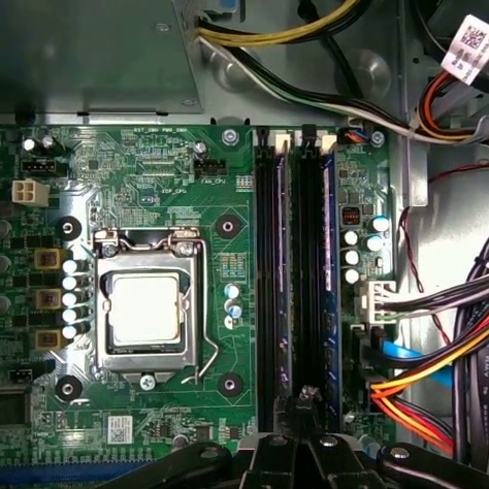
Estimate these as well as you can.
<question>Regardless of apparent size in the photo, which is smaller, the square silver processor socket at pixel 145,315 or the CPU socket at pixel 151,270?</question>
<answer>the square silver processor socket</answer>
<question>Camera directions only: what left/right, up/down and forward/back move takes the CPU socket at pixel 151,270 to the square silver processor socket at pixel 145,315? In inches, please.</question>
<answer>left: 0.1 inches, down: 0.8 inches, back: 0.1 inches</answer>
